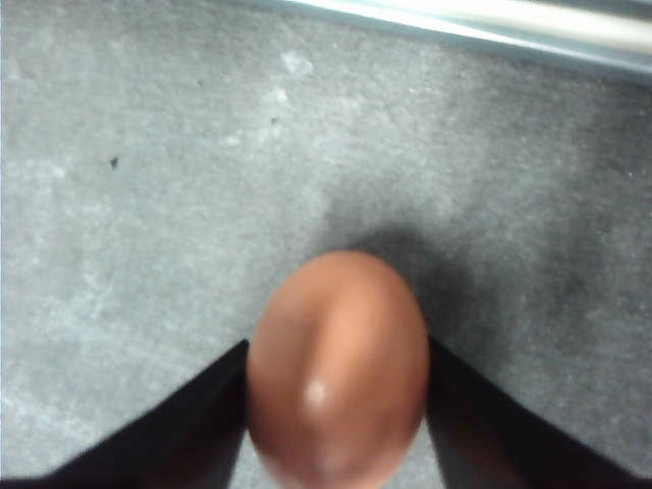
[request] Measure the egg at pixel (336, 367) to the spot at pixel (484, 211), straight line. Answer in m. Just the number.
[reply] 0.064
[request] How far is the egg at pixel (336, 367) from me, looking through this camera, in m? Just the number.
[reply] 0.088
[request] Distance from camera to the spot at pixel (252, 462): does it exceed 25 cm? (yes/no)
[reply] No
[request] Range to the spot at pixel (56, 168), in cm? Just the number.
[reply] 15.9
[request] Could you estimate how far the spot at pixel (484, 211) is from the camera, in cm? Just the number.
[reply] 12.6
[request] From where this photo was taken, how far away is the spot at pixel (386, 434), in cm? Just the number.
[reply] 8.8
